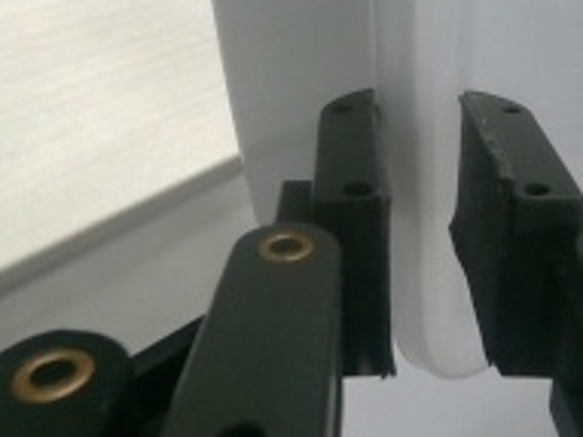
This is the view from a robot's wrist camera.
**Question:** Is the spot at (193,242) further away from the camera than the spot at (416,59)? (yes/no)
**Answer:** Yes.

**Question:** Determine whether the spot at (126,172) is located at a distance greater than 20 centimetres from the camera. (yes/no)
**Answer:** Yes.

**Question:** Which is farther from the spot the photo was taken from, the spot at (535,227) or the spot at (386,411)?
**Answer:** The spot at (386,411).

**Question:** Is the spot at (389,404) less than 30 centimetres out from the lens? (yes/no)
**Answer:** No.

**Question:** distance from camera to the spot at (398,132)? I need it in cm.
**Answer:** Around 11.3 centimetres.

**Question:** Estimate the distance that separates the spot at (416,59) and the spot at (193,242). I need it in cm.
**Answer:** Around 31.1 centimetres.

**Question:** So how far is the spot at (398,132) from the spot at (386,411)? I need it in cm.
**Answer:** Around 31.1 centimetres.

